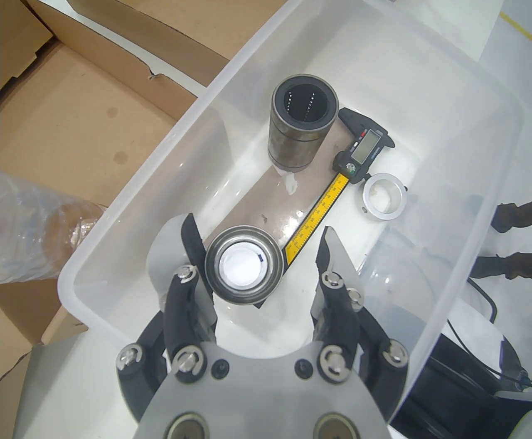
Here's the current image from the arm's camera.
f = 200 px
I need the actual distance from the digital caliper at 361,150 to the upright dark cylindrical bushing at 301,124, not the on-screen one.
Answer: 3.8 in
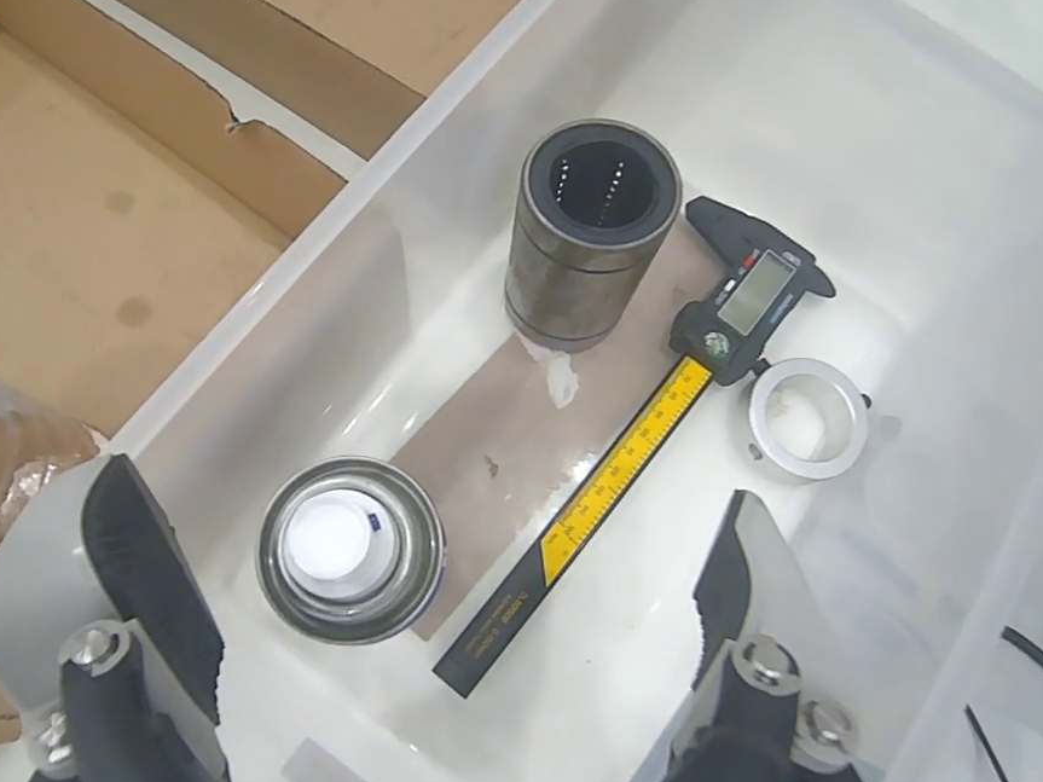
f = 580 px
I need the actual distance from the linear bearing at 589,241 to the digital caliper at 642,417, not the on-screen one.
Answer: 3.2 in
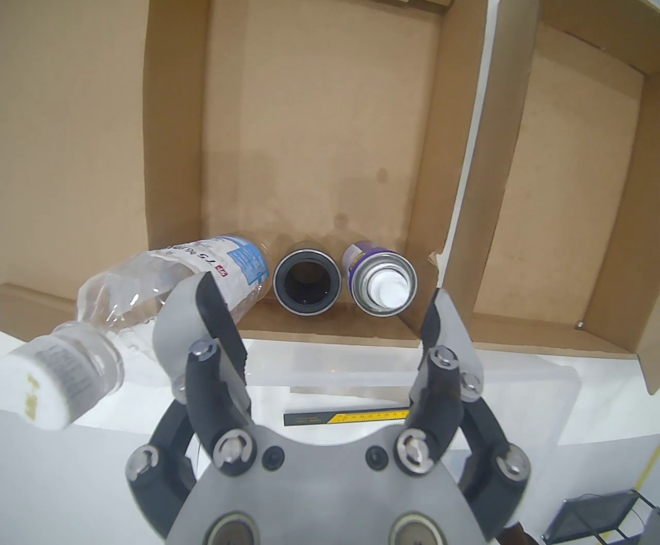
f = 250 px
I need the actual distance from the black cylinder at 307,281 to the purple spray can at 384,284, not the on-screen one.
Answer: 2.7 in
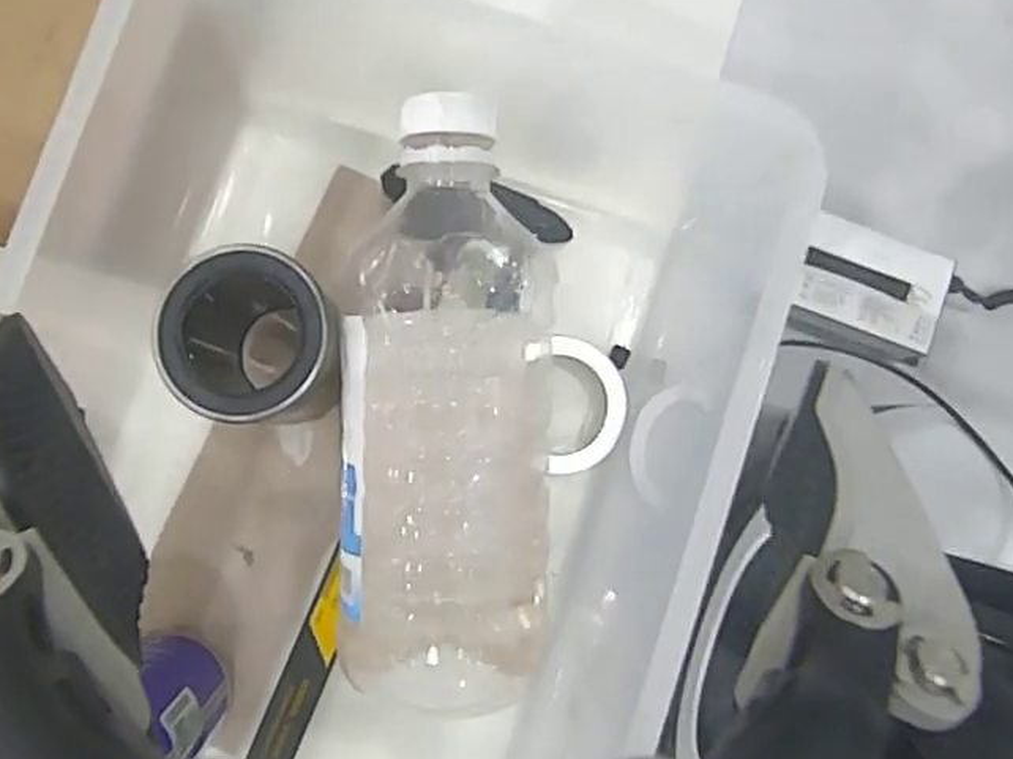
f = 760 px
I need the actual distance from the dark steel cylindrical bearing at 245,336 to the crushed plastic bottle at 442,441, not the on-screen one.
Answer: 3.0 in
